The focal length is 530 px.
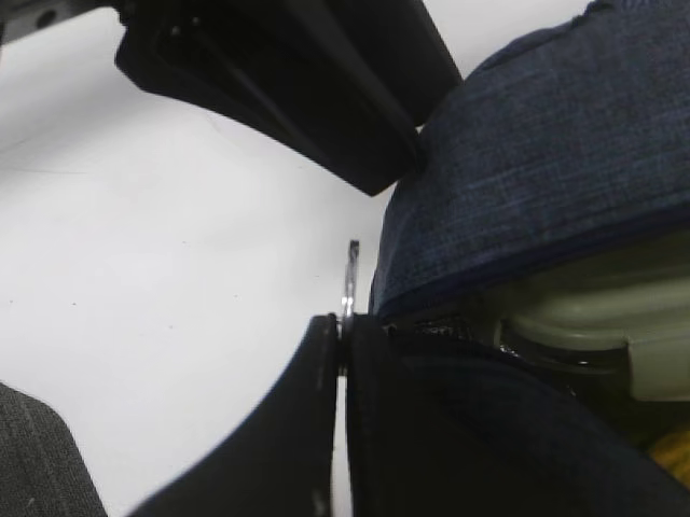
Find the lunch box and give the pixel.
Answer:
[582, 322]

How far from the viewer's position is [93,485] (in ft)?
0.84

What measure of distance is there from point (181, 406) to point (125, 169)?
17.4 cm

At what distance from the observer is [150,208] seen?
345mm

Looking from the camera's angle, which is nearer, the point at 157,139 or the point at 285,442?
the point at 285,442

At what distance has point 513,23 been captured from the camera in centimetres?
42.9

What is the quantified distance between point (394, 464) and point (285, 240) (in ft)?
0.88

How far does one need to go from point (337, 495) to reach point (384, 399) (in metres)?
0.20

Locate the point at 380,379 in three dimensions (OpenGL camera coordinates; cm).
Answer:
(0.5, -2.3, -8.8)

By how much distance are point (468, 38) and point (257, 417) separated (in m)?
0.41

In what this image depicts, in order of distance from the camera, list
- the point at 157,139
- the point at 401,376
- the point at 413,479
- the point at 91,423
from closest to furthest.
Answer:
the point at 413,479 < the point at 401,376 < the point at 91,423 < the point at 157,139

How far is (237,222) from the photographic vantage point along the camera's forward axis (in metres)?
0.34

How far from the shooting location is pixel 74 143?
378 millimetres

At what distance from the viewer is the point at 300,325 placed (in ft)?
0.98

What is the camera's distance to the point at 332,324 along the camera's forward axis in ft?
0.36

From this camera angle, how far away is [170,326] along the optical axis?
0.30 meters

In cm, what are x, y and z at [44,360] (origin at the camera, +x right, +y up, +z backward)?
(-16.5, -6.6, -29.1)

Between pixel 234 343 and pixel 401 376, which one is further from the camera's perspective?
pixel 234 343
